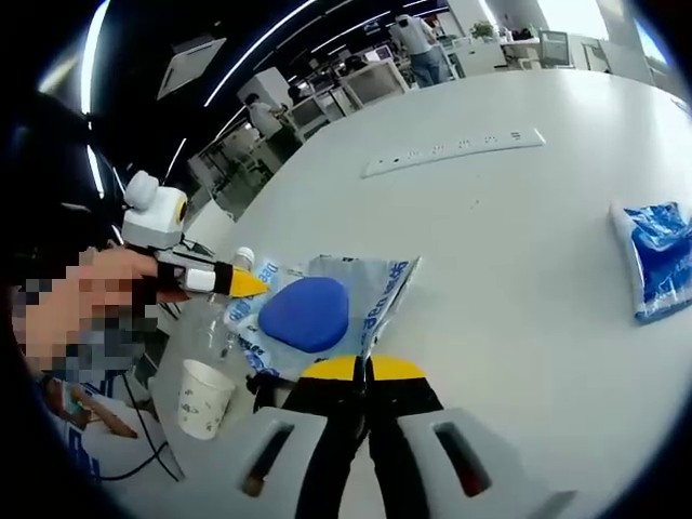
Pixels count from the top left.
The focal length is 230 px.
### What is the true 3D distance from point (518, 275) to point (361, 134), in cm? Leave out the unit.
53.4

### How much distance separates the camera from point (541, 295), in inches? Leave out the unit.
4.8

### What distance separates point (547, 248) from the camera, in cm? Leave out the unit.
13.8

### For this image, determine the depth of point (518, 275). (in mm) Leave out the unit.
142

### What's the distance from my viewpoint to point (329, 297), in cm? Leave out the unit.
18.7

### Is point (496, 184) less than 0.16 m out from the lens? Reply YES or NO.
NO.

